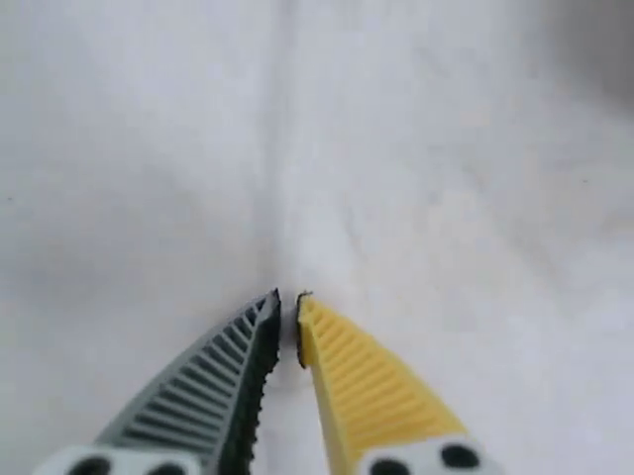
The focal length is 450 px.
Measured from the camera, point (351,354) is 10.6 cm away.
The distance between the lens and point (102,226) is 13.7 cm.
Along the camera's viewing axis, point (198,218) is 13.4 cm out.
